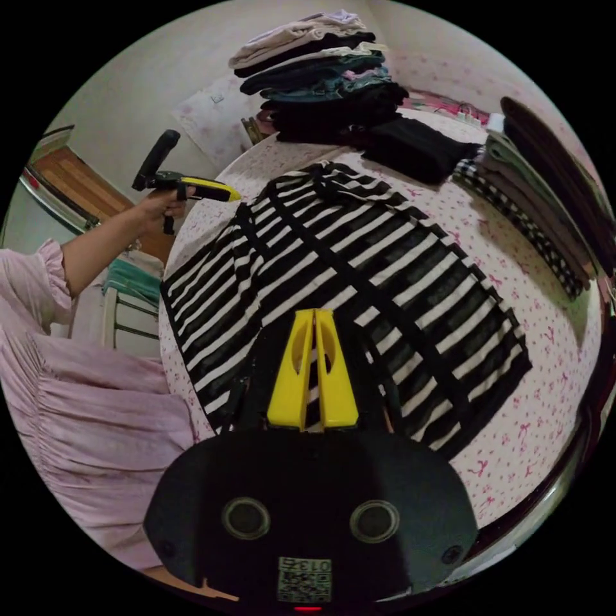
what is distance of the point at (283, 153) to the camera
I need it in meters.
0.379 m
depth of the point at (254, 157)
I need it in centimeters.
43.1 cm
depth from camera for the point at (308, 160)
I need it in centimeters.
33.0 cm
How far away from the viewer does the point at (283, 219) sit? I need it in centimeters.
27.3 cm
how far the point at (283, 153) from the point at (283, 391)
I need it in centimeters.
56.6 cm
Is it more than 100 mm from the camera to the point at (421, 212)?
yes
